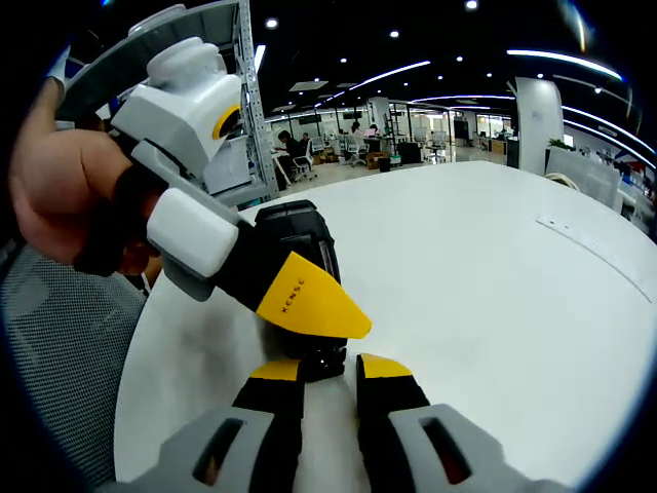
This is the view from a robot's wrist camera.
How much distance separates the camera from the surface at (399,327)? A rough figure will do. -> In camera coordinates, the surface at (399,327) has a depth of 14 centimetres.
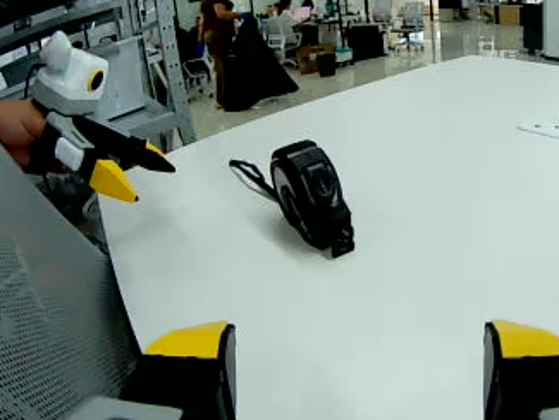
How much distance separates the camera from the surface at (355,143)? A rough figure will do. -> In camera coordinates, the surface at (355,143) has a depth of 54 centimetres.
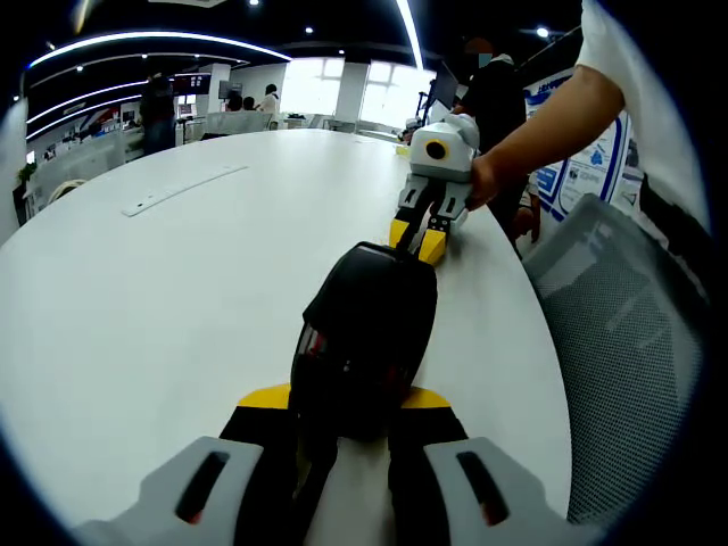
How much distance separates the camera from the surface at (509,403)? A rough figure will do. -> In camera coordinates, the surface at (509,403) has a depth of 13 centimetres.
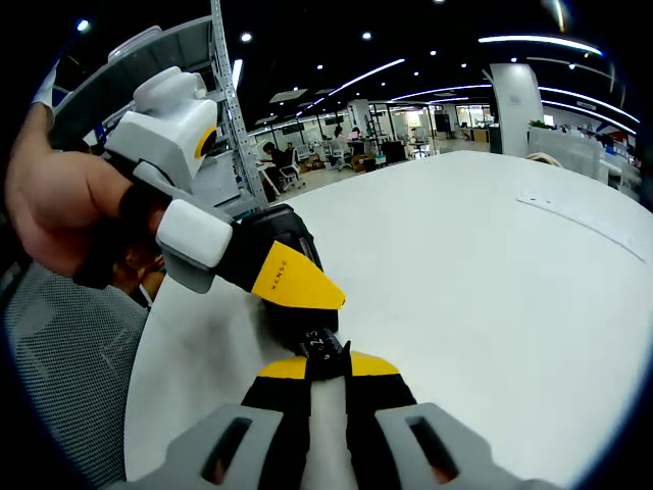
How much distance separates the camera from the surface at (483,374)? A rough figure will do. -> In camera coordinates, the surface at (483,374) has a depth of 9 centimetres.
